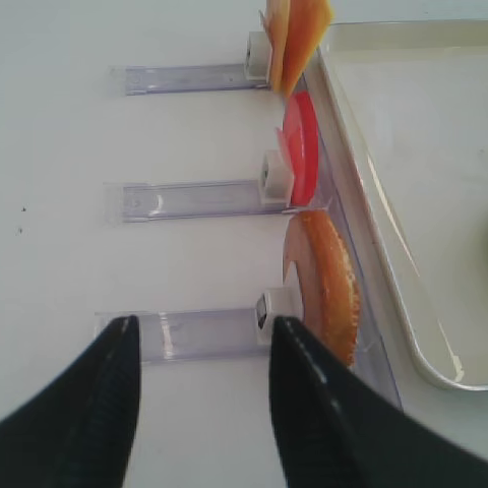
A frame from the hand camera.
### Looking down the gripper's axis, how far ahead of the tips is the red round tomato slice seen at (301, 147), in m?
0.229

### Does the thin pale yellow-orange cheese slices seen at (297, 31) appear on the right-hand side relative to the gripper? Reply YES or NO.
YES

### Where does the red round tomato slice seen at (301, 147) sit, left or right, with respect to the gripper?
right

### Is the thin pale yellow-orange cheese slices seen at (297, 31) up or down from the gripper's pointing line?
up

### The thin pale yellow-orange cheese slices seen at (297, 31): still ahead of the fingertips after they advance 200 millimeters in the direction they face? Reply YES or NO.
YES

